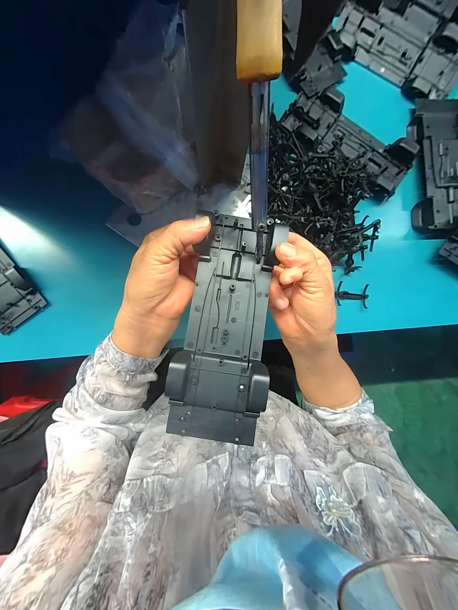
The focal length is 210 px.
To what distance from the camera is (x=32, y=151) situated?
0.26m

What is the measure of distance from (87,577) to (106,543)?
0.02 m

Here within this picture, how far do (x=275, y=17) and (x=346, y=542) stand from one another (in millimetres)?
340

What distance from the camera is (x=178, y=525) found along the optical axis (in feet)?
0.59

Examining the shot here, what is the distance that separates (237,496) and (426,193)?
0.45 metres

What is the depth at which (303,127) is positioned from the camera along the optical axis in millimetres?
296

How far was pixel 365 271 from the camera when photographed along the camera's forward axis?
0.37 meters

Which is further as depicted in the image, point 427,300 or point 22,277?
point 427,300

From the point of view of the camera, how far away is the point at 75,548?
165 mm

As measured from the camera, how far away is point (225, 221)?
7.82 inches

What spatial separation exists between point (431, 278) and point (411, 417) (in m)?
1.13

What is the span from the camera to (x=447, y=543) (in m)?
0.17

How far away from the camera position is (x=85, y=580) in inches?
5.70

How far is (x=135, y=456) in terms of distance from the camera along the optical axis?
0.23 metres

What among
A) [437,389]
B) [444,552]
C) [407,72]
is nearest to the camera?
[444,552]

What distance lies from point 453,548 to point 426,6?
2.115 feet

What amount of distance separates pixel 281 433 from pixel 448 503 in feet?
5.18

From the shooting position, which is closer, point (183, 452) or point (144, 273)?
point (144, 273)

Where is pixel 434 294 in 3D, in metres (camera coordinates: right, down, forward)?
(0.322, -0.017, 0.328)

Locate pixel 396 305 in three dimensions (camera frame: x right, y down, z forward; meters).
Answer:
(0.288, 0.000, 0.359)

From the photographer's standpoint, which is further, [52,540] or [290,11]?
[290,11]

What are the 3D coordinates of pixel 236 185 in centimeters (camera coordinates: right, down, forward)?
(1.1, -17.1, 29.8)

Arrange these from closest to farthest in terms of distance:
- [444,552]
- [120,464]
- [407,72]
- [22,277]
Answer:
[444,552] → [120,464] → [22,277] → [407,72]
